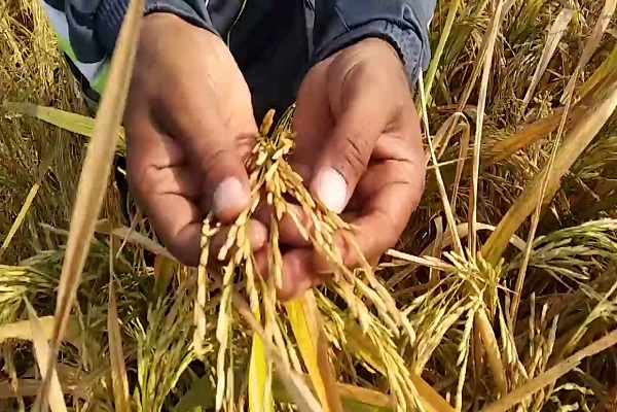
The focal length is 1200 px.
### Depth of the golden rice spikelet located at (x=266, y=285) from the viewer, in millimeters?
793 mm.

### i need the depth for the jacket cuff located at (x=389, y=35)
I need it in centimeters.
112.5 cm.

